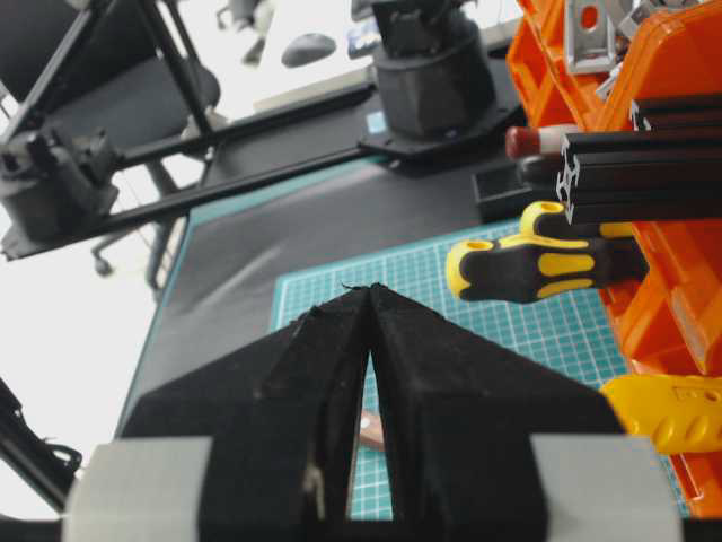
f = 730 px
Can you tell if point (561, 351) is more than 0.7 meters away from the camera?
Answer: no
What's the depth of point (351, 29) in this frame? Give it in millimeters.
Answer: Approximately 1136 millimeters.
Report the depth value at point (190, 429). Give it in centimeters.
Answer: 7.4 centimeters.
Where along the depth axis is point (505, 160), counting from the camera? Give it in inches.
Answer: Roughly 27.8 inches.
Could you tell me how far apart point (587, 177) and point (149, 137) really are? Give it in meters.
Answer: Roughly 1.664 meters.
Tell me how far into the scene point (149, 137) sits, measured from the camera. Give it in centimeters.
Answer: Approximately 173.7 centimeters.
